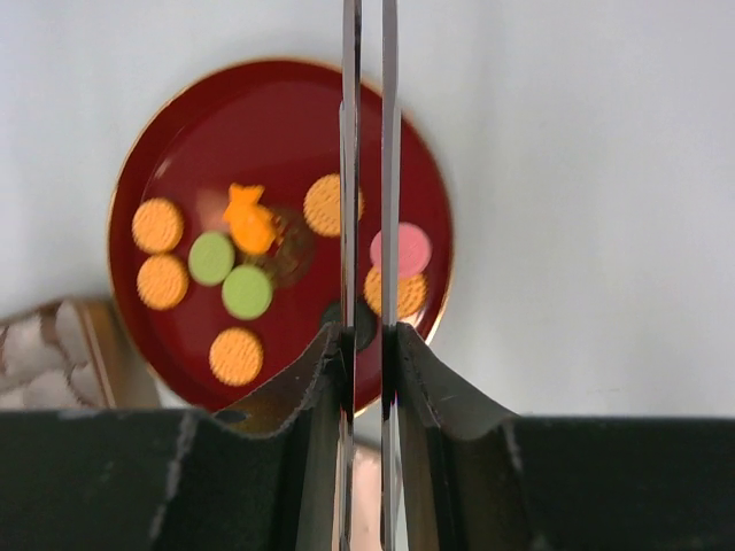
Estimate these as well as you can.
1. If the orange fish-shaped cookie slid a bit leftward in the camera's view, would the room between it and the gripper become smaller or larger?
Larger.
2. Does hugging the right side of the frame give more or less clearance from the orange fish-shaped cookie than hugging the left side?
More.
